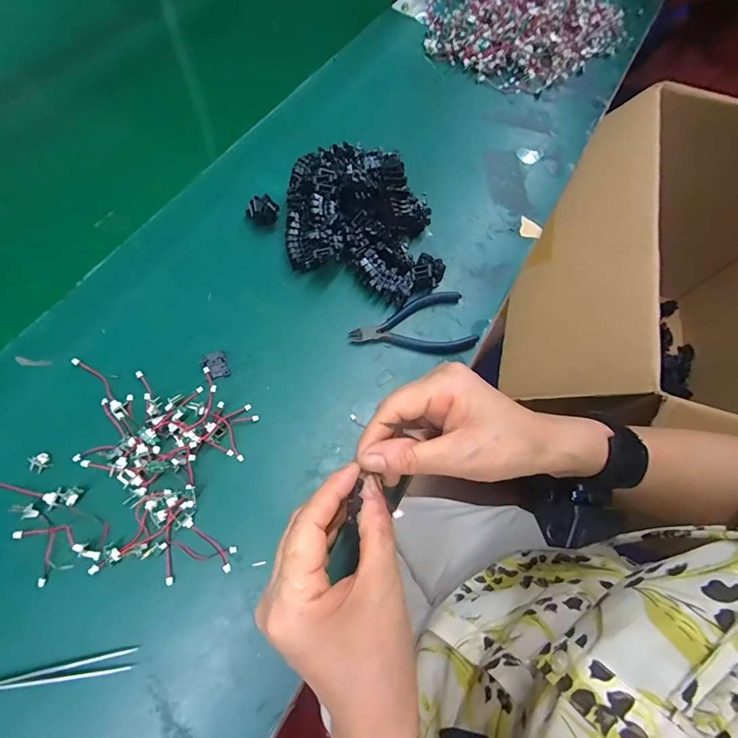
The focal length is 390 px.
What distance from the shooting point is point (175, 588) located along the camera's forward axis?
0.272 meters

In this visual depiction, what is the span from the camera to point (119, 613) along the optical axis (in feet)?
0.865

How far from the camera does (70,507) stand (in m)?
0.280

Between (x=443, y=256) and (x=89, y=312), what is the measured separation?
0.343 meters

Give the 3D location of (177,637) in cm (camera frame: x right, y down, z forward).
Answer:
(-13.1, 18.4, 26.4)

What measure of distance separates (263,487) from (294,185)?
0.298m

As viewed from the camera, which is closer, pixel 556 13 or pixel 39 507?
pixel 39 507

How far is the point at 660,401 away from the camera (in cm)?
38.0

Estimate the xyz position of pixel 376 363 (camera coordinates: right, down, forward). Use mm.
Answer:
(7, -5, 356)

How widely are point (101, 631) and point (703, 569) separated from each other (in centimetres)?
36.3

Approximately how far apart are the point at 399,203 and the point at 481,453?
0.254 meters

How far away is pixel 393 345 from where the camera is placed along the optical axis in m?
0.362

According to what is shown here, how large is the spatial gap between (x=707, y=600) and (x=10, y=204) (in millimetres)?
1376

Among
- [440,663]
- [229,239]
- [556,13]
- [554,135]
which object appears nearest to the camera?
[440,663]

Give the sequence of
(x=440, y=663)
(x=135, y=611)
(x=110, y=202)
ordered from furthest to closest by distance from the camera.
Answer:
(x=110, y=202)
(x=440, y=663)
(x=135, y=611)

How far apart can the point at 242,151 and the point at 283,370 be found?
28.1 centimetres

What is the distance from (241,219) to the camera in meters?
0.406

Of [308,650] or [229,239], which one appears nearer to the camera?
[308,650]

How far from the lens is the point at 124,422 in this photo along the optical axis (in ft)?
1.004

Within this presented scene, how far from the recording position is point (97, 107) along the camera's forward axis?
3.234 ft

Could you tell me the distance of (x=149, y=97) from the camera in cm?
103.8

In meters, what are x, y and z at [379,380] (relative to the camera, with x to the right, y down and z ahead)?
(0.009, 0.011, 0.349)

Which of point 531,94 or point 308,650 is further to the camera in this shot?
point 531,94
